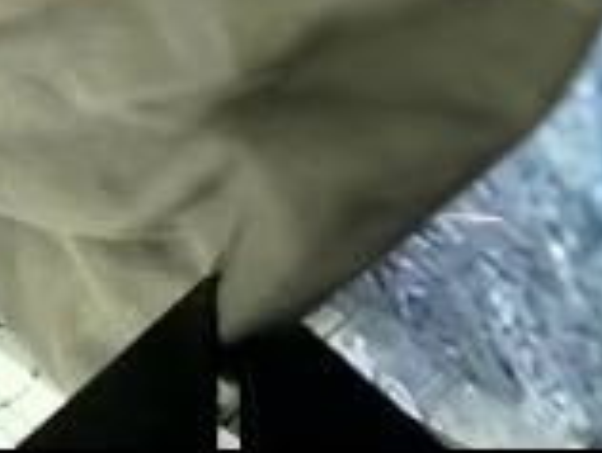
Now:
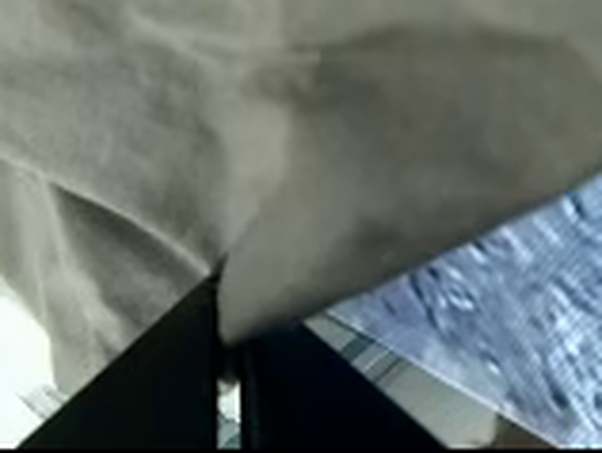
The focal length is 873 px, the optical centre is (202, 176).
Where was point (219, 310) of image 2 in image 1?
on the gripper
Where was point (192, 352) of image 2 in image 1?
on the gripper
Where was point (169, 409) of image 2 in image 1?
on the gripper
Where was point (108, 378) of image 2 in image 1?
on the gripper
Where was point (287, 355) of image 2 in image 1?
on the gripper
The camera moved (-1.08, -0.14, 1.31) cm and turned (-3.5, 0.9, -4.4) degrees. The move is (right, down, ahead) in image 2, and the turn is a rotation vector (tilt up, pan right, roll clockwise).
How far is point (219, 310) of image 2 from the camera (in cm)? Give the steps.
In image 1: it moves with the camera, so can't triangulate
Estimated depth ~ 14.5 cm
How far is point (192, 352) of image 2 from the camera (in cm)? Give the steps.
In image 1: it moves with the camera, so can't triangulate
Estimated depth ~ 12.8 cm
